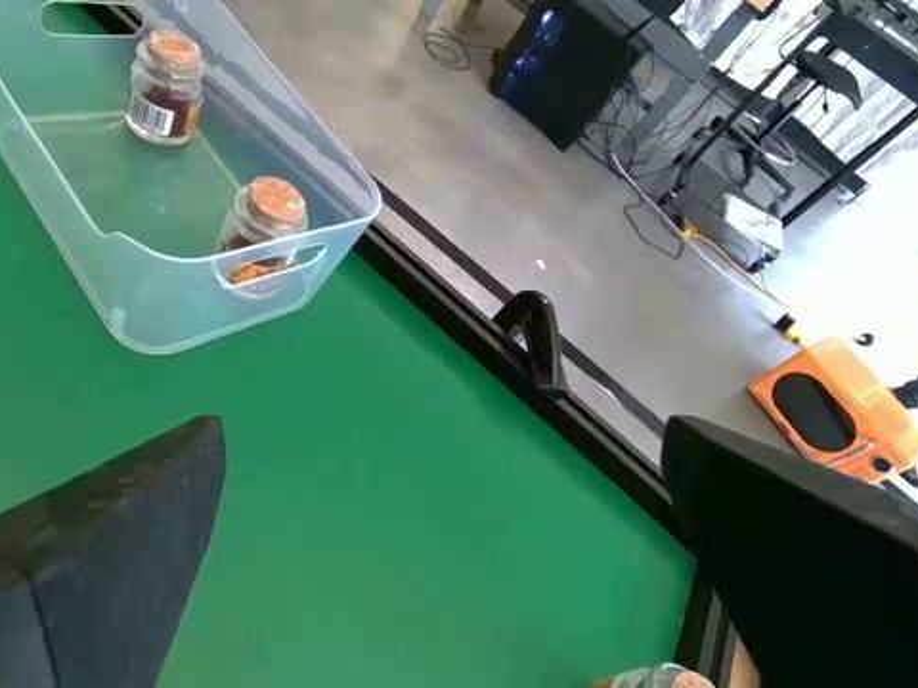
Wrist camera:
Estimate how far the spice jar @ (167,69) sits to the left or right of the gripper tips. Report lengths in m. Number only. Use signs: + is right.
-0.143
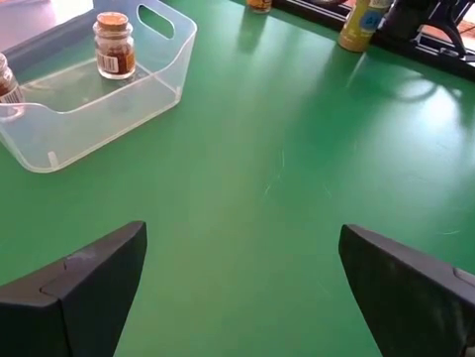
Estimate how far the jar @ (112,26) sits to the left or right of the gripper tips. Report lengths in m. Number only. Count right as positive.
-0.106
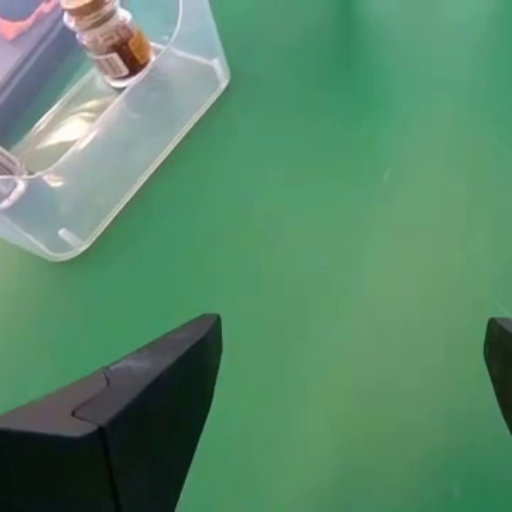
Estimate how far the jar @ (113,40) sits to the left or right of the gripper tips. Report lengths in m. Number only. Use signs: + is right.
-0.144
